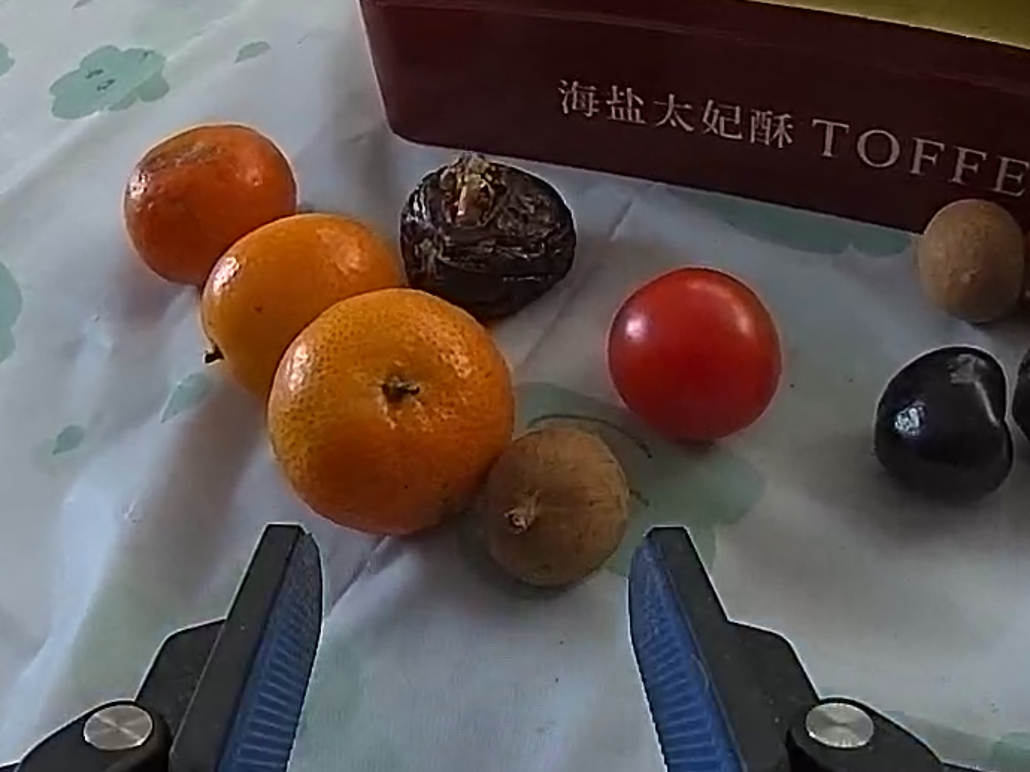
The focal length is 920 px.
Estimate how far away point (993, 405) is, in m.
0.136
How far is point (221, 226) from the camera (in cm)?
20.2
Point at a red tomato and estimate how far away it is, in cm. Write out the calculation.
Location: (693, 350)
Edge pixels: (655, 278), (734, 435)
Apparent span = √((734 - 655)² + (435 - 278)²) = 176 px
True span ≈ 3.1 cm
Depth = focal length · true span / apparent span = 920 · 3.1 / 176 = 16.2 cm
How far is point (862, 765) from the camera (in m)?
0.070
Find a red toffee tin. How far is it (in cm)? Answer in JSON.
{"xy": [818, 132], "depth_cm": 19.1}
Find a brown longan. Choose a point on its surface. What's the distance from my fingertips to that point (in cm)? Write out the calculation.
Where the fingertips would meet: at (478, 571), depth ≈ 12.9 cm
Brown longan: at (556, 503), depth ≈ 13.9 cm
Forward = object depth - fingertip depth = 13.9 - 12.9 = 1.0 cm
Right of the fingertips ≈ 1.2 cm
Down from the fingertips ≈ -0.8 cm
Total distance = √(forward² + right² + down²) = √(1.0² + 1.2² + (-0.8)²) = 1.8 cm
